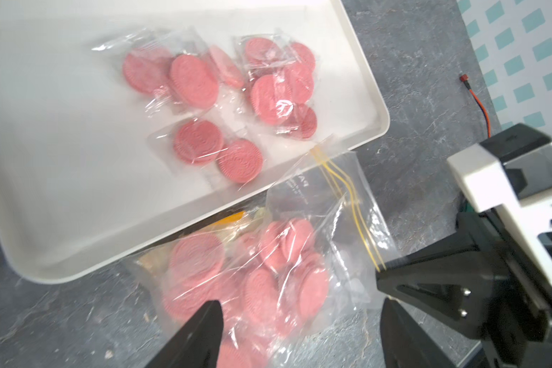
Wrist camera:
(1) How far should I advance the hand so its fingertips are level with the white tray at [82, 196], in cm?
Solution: 10.5 cm
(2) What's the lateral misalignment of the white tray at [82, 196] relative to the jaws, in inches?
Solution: left: 6.9 in
